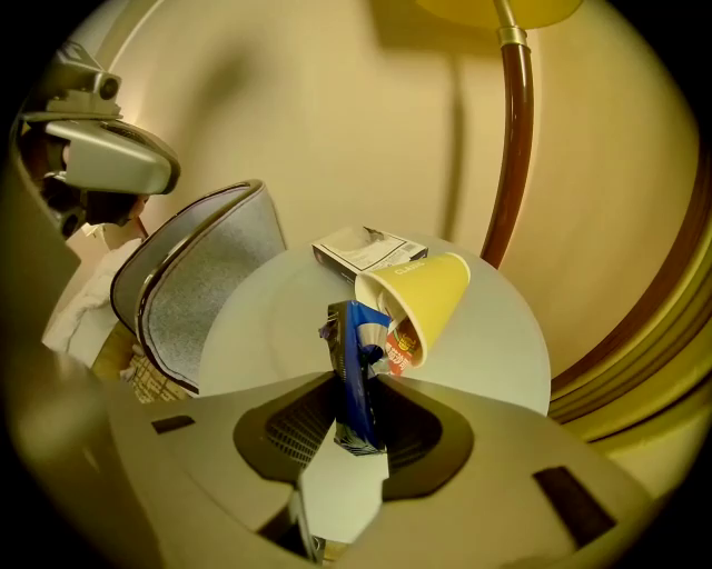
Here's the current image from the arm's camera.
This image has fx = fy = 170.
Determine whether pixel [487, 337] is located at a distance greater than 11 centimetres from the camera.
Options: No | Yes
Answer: Yes
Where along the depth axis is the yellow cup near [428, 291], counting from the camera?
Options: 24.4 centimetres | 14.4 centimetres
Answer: 14.4 centimetres
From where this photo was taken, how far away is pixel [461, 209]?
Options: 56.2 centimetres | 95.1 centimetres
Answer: 56.2 centimetres
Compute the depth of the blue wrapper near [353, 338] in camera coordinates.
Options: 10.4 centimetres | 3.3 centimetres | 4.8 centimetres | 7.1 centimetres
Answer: 10.4 centimetres
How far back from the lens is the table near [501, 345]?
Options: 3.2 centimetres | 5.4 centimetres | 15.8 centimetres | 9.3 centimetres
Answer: 15.8 centimetres
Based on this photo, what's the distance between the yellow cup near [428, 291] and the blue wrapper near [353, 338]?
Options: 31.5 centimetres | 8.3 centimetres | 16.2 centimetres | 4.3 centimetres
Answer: 8.3 centimetres
